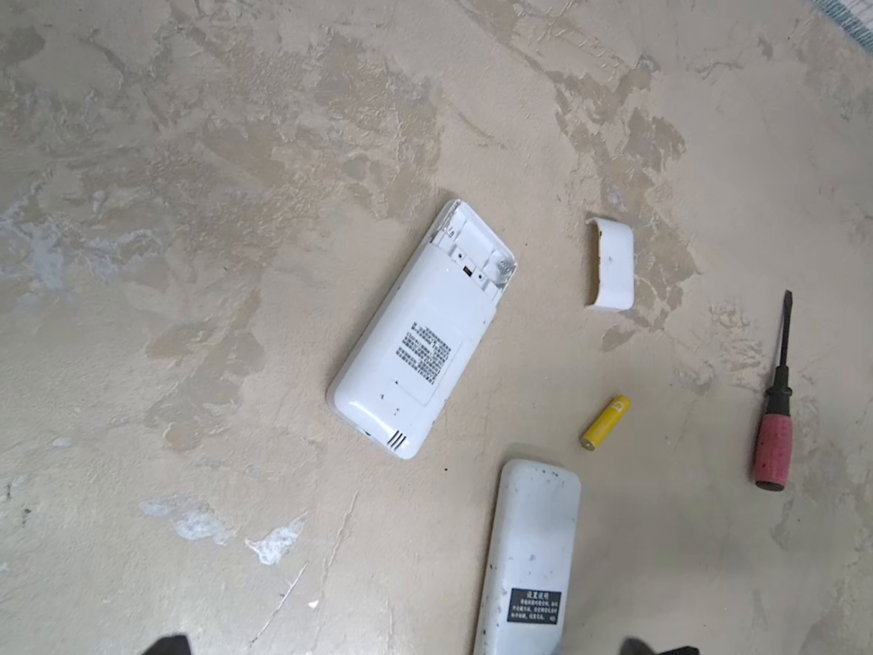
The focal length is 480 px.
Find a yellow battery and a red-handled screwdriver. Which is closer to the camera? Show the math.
Yellow battery: pixel (616, 411), depth ≈ 31.3 cm
Red-handled screwdriver: pixel (774, 432), depth ≈ 38.0 cm
Comparison: 31.3 < 38.0
Closer to the camera: yellow battery
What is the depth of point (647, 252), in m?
0.342
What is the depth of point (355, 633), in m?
0.242
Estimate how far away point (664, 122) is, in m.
0.352
